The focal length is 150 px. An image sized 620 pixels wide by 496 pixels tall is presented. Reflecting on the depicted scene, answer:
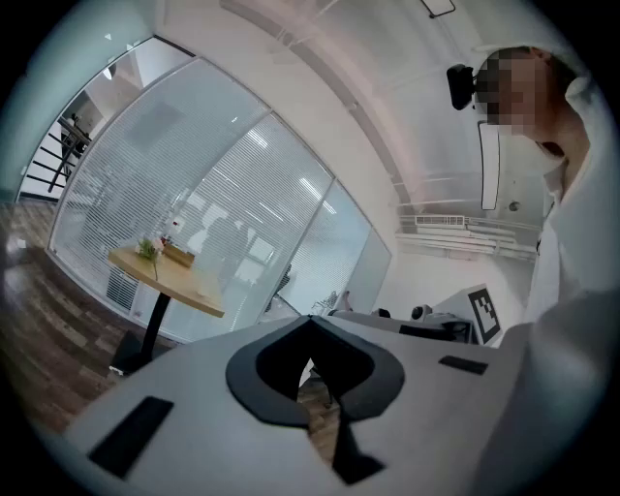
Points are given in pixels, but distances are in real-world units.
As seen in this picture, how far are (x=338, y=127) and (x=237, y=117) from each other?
4.419ft

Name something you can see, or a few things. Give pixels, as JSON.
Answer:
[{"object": "flowers", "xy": [148, 249]}]

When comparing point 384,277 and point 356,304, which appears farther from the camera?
point 384,277

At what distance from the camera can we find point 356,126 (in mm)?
1886

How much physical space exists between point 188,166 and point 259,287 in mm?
1210

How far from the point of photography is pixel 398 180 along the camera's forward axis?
2411 millimetres

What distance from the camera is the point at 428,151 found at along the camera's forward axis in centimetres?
157.9

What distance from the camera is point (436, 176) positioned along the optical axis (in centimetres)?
181.9

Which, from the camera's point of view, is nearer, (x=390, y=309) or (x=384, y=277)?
(x=390, y=309)

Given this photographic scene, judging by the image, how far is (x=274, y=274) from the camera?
1413 millimetres

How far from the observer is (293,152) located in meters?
1.385

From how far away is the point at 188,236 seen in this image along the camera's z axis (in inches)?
37.00

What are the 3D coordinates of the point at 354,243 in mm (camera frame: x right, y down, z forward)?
(639, -36, 2059)

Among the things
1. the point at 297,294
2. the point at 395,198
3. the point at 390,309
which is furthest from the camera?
the point at 395,198

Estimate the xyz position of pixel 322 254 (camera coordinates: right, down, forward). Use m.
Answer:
(0.146, 0.097, 1.728)

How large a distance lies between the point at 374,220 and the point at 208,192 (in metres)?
2.298

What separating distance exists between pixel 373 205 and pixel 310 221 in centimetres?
130.3

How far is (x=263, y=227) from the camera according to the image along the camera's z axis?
51.43 inches
